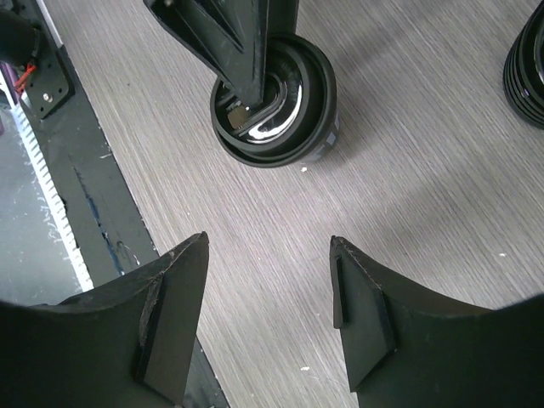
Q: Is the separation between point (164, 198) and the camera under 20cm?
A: Nope
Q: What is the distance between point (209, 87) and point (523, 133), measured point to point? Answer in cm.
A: 28.3cm
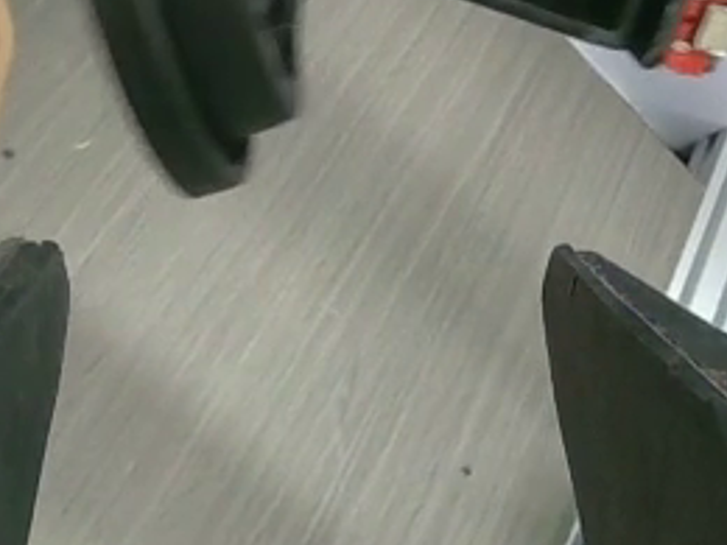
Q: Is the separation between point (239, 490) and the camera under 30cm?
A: Nope
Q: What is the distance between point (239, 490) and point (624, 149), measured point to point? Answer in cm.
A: 33.8cm
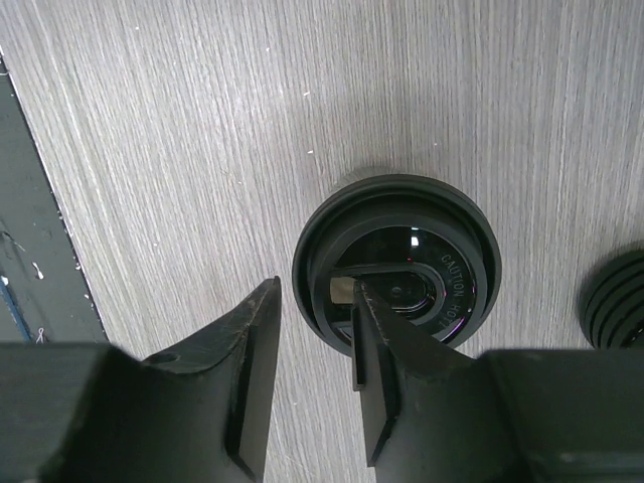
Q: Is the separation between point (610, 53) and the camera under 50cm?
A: Yep
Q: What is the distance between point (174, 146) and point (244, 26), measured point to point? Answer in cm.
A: 8.3cm
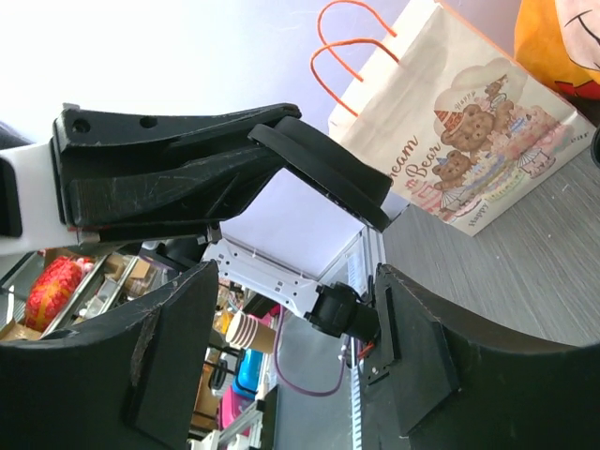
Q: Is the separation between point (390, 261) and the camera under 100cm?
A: Yep
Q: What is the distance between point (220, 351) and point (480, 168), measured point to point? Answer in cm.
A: 254.2cm
